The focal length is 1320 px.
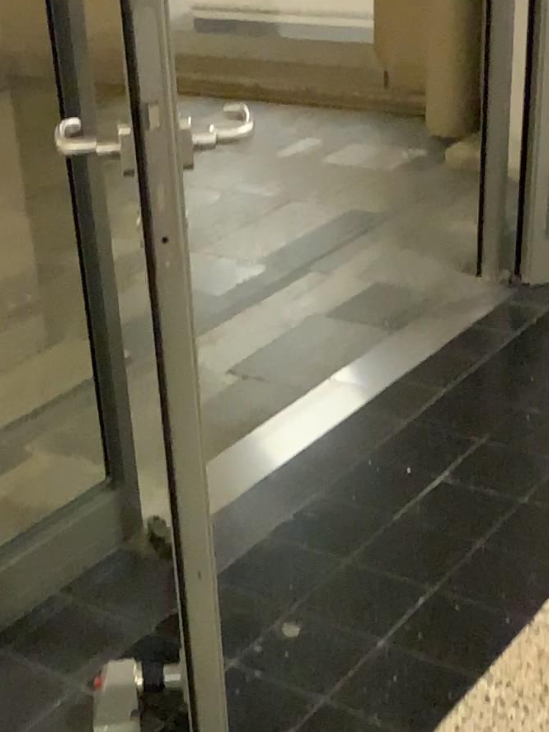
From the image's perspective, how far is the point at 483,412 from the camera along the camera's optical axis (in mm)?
3283

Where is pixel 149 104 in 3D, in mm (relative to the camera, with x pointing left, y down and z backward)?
(148, -307, -1575)

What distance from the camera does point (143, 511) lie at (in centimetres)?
275

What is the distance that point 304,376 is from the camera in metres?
3.54

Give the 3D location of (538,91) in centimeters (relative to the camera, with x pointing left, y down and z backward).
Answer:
(-73, -75, -373)

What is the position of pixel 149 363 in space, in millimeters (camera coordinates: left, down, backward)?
(166, -3, -1747)

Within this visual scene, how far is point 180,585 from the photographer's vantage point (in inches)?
85.9

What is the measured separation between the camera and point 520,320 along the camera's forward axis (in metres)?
3.80

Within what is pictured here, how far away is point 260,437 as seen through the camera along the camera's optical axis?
3203mm

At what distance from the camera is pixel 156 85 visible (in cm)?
158

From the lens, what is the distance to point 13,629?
254cm

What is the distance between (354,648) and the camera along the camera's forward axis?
7.98 feet
